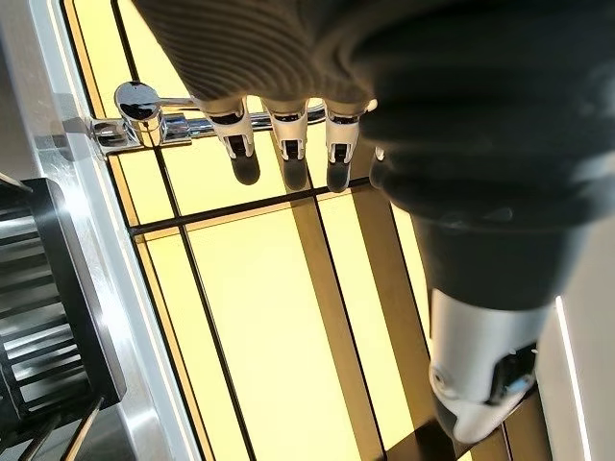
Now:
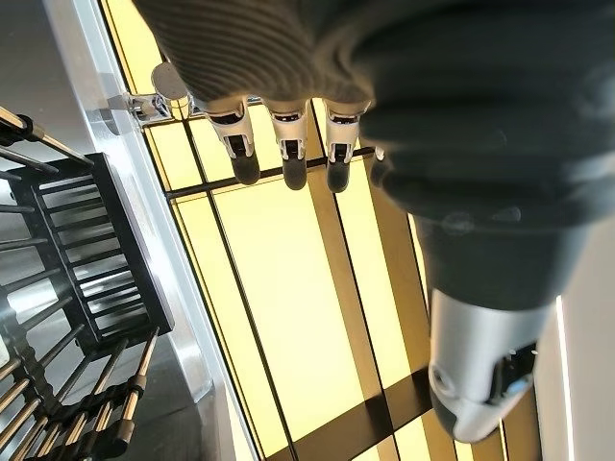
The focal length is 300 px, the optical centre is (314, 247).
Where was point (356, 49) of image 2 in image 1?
on the gripper
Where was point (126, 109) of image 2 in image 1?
[85, 134]
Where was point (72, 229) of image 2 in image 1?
[1, 272]
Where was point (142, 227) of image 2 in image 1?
[92, 268]
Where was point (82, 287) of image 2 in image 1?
[7, 347]
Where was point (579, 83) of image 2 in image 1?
on the gripper
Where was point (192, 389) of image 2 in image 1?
out of view
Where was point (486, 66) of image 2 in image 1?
on the gripper
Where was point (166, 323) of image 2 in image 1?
[113, 390]
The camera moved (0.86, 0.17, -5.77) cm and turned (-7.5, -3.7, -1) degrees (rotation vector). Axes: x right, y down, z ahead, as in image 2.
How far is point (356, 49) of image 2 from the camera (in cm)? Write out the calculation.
In image 1: it moves with the camera, so can't triangulate
Depth by eye ≈ 5.8 cm
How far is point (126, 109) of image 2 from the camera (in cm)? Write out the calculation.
In image 1: (85, 134)
Lens distortion: small
Corrected for the turn = (85, 134) rotated by (7.5, 3.7, 1) degrees = (104, 89)
Parallax in x = 104 − 126 = -22 px
Pixels from centre = 104 − 314 = -210 px
Depth = (focal length × move right − pixels from centre × move ahead) ÷ parallax = (300 × 0.86 − (-210) × (-5.77)) ÷ (-22) = (258 − 1211.7) ÷ (-22) = -953.7 ÷ (-22) = 43.4 cm
